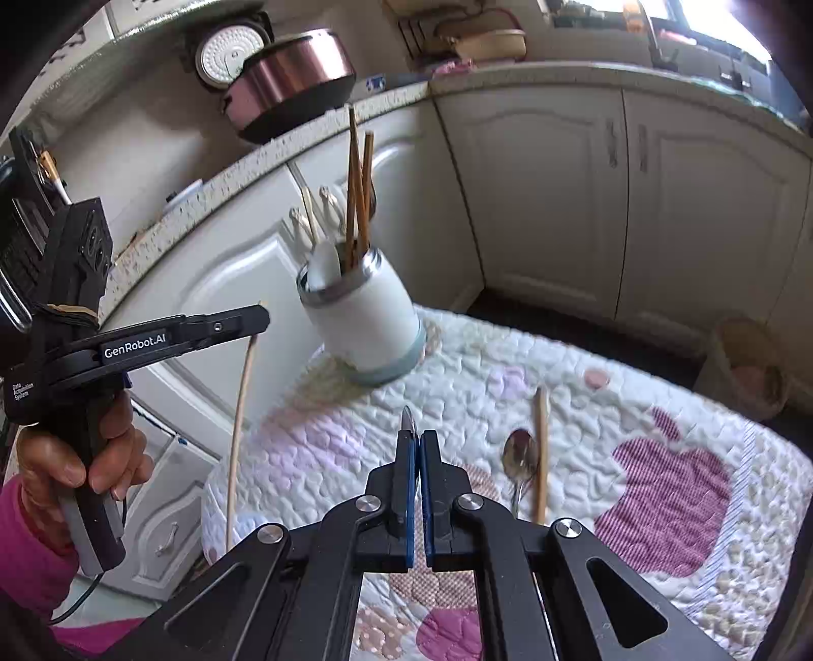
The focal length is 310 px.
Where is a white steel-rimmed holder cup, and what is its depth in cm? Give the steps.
Location: (368, 324)
Opposite edges: (321, 336), (406, 291)
Apparent span = √((406 − 321)² + (336 − 291)²) = 96 px
Actual span ≈ 9.4 cm
Distance = focal length × actual span ÷ apparent span = 310 × 9.4 ÷ 96 = 30.4 cm
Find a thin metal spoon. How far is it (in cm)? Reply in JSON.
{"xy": [521, 453], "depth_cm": 23.1}
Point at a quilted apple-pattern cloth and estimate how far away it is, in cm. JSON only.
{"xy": [659, 455], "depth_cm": 18.5}
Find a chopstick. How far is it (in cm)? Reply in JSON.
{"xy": [540, 400], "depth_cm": 25.2}
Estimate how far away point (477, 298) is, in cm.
106.7
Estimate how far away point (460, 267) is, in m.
0.913
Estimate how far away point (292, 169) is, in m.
0.430
